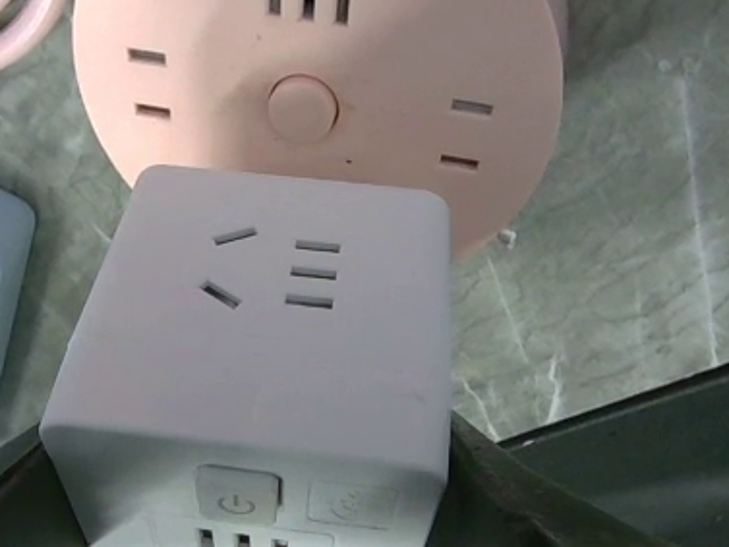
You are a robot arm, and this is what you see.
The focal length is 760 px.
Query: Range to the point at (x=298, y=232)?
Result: Roughly 132 millimetres.
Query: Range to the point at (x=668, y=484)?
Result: Roughly 263 millimetres.
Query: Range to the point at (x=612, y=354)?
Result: Roughly 230 millimetres.
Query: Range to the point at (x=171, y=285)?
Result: Roughly 122 millimetres.
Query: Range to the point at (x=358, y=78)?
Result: Roughly 151 millimetres.
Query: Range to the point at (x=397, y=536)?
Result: Roughly 116 millimetres.
